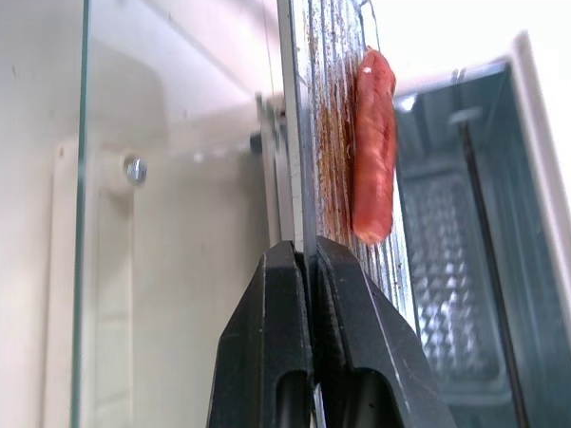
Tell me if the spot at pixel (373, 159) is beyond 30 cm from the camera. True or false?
False.
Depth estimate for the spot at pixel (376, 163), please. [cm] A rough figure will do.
13 cm.
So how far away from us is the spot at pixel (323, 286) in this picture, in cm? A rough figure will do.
7 cm.
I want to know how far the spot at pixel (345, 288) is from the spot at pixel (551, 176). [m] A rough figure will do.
0.19 m.
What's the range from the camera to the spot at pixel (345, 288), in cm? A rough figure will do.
7 cm.
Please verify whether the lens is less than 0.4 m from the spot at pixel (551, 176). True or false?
True.
